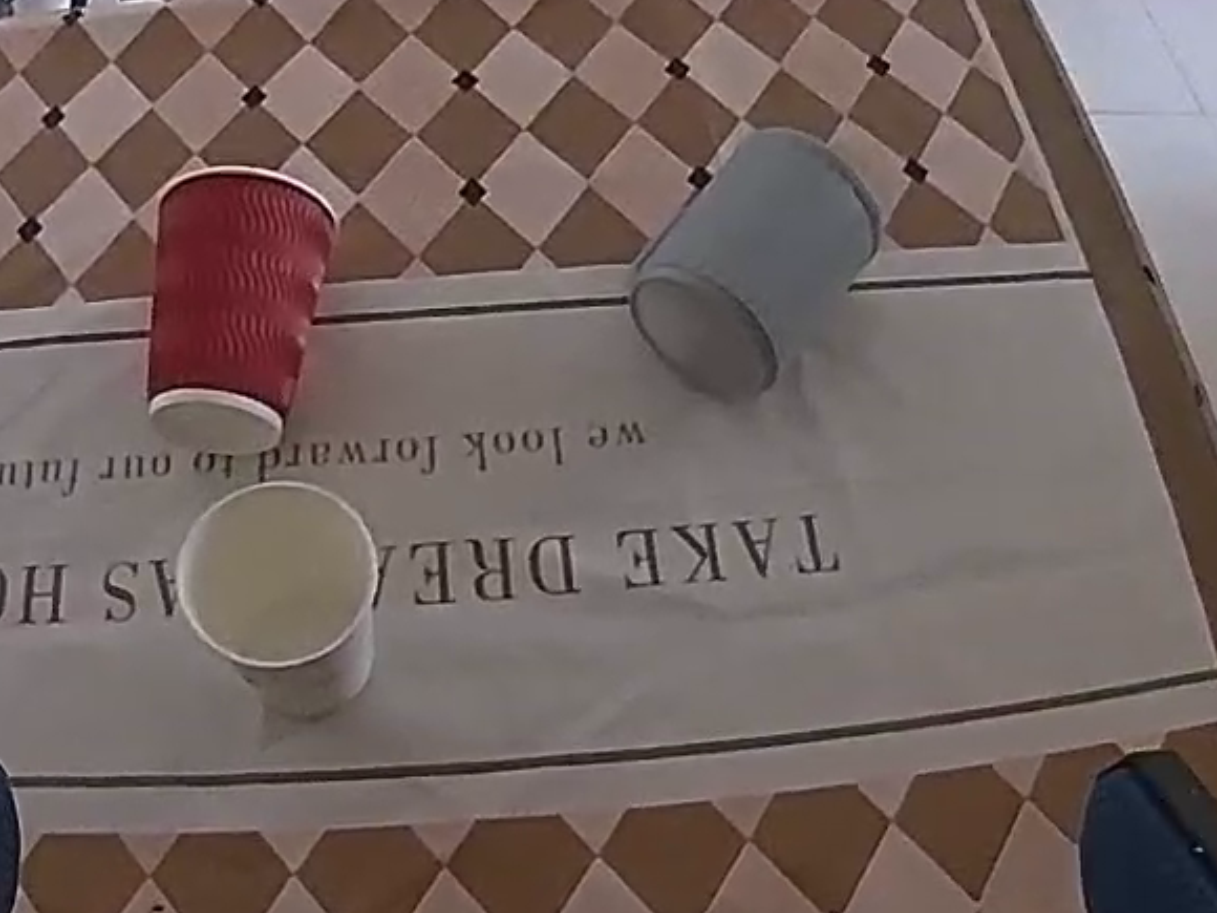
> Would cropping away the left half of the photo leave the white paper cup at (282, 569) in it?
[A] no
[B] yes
A
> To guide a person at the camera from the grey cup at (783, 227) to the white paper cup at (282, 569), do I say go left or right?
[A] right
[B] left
B
